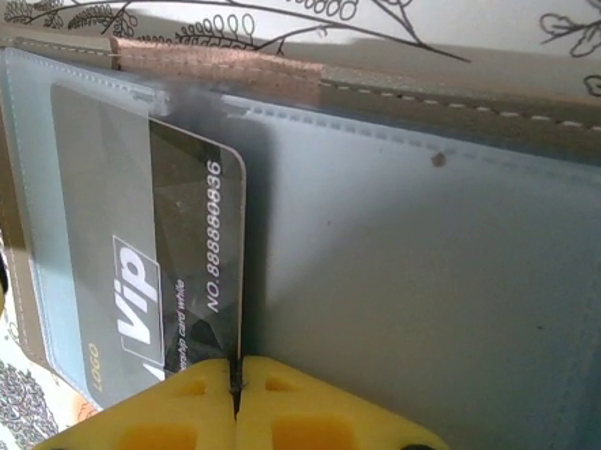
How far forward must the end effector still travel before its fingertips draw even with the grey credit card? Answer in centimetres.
Roughly 1.9 cm.

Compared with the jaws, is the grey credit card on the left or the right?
left

